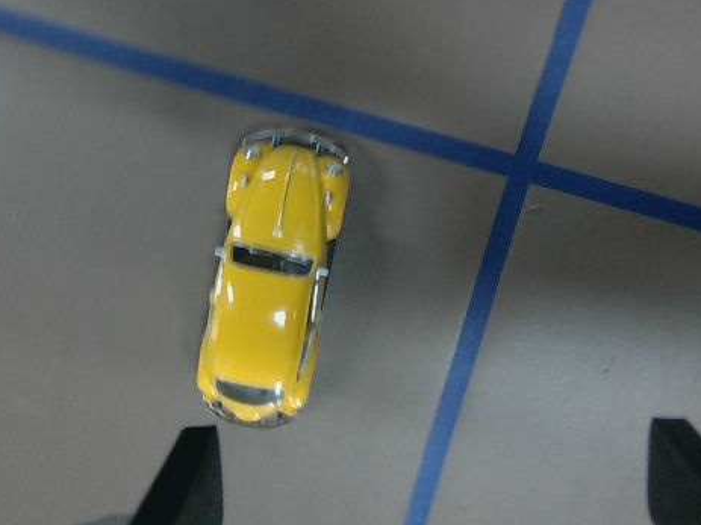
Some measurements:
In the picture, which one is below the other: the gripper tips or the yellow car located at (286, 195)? The gripper tips
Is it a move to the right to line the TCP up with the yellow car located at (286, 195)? No
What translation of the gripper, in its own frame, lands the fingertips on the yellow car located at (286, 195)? Left: 4.6 cm, up: 4.4 cm, forward: 11.5 cm
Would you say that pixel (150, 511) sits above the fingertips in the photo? No
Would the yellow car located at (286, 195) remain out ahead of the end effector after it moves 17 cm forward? No
